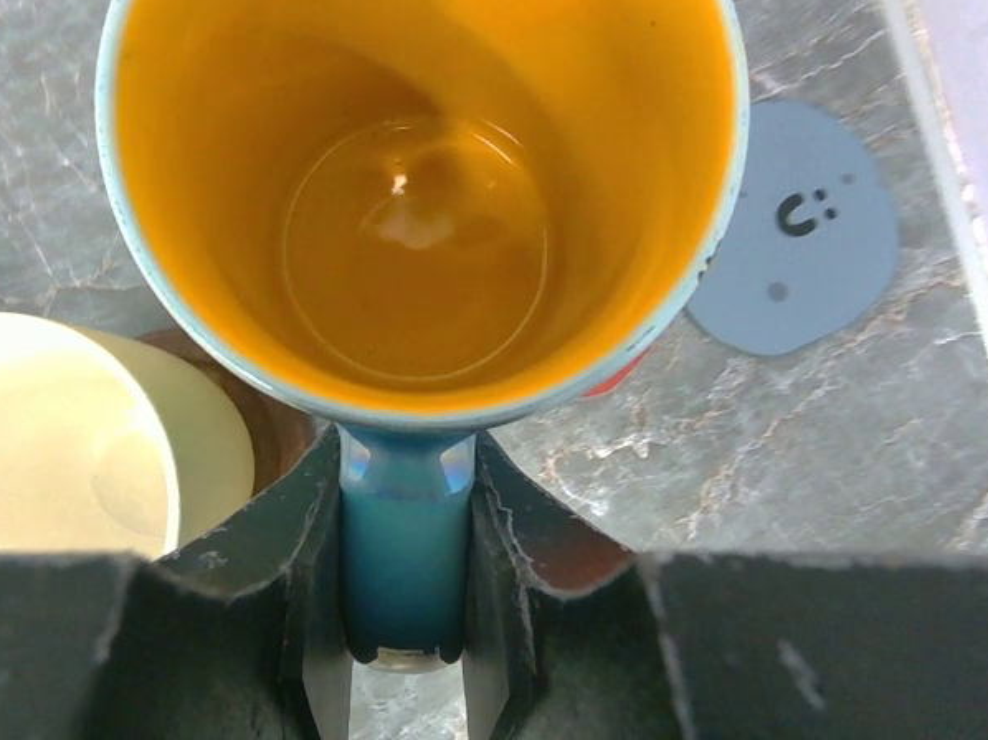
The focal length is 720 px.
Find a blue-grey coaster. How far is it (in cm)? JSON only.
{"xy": [800, 273], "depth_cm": 24.8}
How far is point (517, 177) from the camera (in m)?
0.140
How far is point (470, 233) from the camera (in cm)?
14.1
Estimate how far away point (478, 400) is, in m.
0.079
